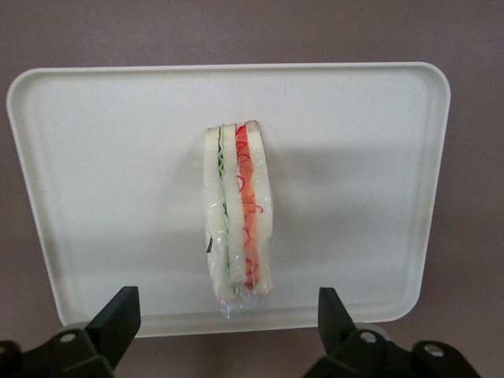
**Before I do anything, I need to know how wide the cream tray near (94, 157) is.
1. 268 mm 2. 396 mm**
1

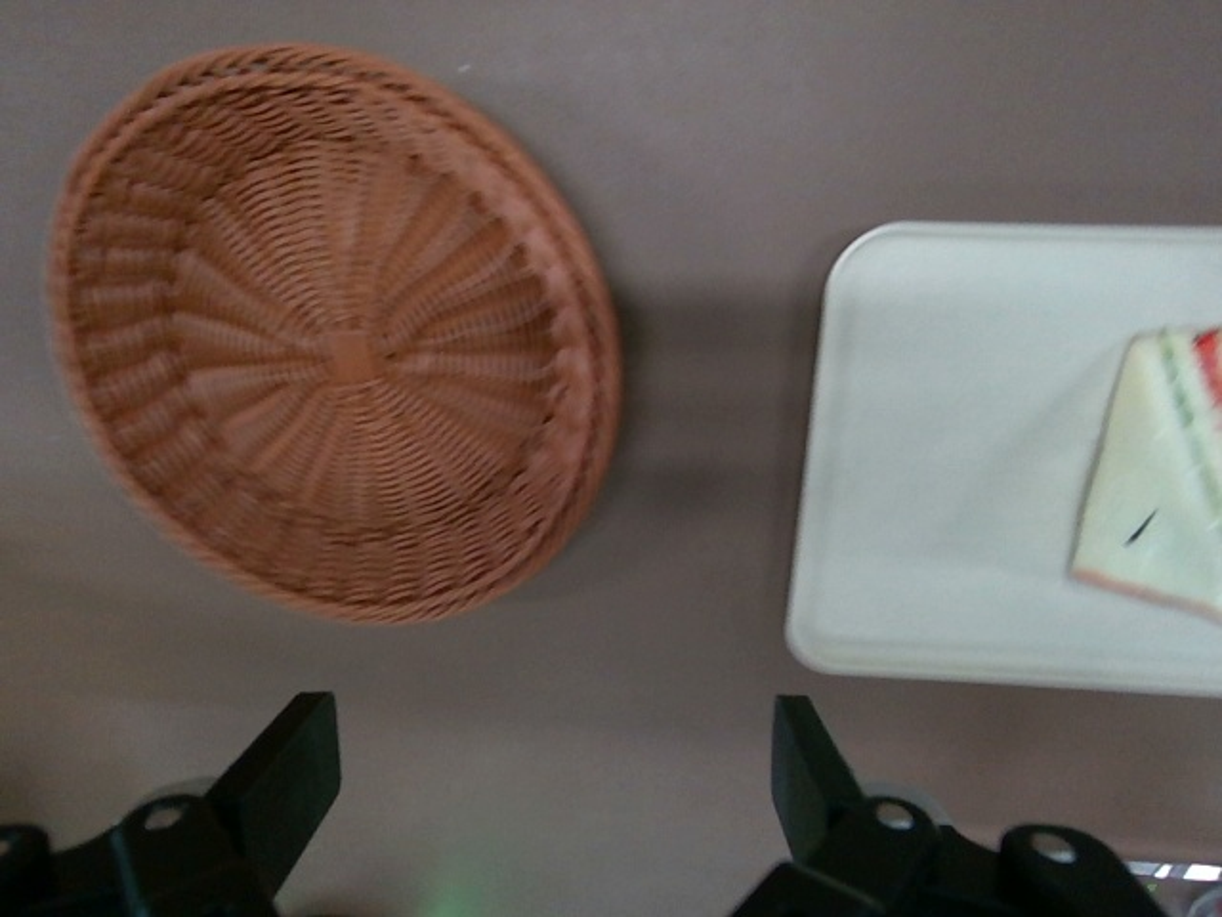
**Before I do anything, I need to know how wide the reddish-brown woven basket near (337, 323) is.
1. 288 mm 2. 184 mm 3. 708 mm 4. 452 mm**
1

